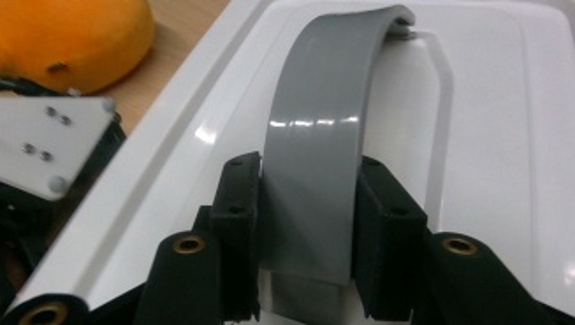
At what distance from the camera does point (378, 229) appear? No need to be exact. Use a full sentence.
Point (378, 229) lies at roughly 76 mm from the camera.
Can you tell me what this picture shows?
A black robot gripper is closed around a curved, glossy grey strip over a white plastic surface, with a rounded orange object and part of a white-and-black device off to the left.
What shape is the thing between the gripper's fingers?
It is a long, flat strip that curves over at its far end.
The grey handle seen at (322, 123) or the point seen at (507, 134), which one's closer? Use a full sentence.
Between the point seen at (507, 134) and the grey handle seen at (322, 123), the one that comes first in depth is the grey handle.
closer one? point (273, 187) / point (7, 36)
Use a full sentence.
Between point (273, 187) and point (7, 36), the one more in the foreground is point (273, 187).
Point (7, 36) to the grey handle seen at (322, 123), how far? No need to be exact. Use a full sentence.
From point (7, 36) to the grey handle seen at (322, 123) it is 308 mm.
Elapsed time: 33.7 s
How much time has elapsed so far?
33.7 seconds
